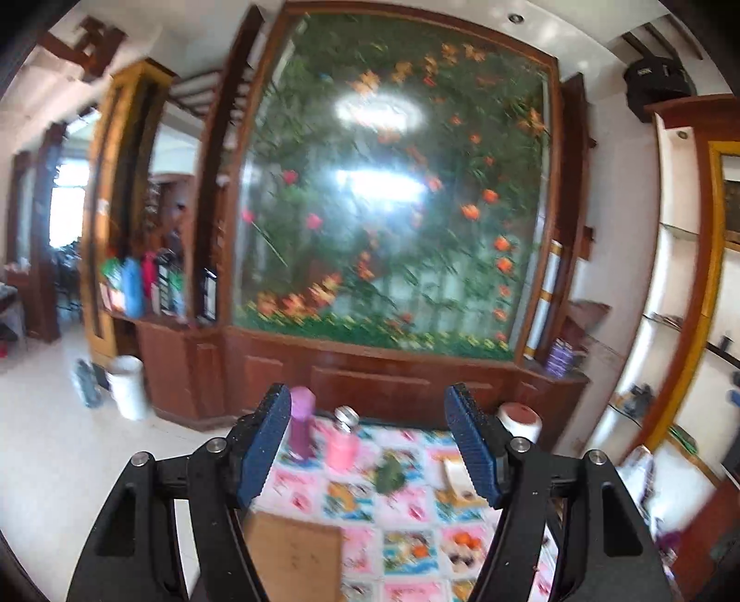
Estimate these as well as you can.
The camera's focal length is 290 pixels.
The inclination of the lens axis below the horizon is 13 degrees.
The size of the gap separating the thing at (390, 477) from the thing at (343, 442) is 7.2 cm.
